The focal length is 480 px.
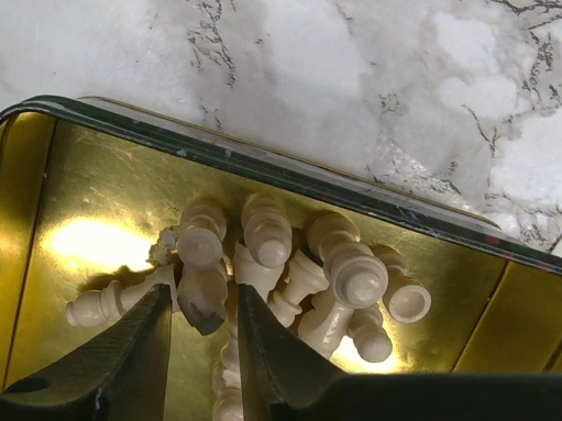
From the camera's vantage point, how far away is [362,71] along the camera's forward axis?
0.548ft

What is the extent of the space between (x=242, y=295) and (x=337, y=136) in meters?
0.070

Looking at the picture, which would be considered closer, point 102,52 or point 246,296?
point 246,296

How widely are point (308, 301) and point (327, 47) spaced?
3.47 inches

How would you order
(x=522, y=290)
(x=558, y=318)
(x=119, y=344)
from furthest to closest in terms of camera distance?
(x=522, y=290) → (x=558, y=318) → (x=119, y=344)

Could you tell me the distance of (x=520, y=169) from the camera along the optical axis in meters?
0.181

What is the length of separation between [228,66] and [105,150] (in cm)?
5.1

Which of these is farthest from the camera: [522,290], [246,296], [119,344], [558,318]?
[522,290]

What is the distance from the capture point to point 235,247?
162 mm

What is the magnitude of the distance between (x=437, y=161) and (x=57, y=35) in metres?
0.138

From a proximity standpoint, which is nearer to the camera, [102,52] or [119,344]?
[119,344]

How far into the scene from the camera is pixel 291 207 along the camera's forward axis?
173 mm

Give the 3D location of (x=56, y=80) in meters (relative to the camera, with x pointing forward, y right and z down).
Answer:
(0.157, -0.077, -0.045)

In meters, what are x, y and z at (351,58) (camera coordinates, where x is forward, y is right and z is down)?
(0.166, 0.023, -0.051)

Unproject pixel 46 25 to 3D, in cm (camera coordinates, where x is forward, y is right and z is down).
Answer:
(15.3, -7.8, -6.2)

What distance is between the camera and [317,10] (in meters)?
0.161

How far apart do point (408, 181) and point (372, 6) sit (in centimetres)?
6.1

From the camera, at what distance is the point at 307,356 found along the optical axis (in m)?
0.088

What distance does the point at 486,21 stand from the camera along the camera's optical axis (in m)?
0.168

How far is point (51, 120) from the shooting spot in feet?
0.495

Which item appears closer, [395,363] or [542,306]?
[542,306]

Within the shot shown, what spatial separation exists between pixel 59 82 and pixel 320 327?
0.123 meters

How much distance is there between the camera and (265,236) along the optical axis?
133mm
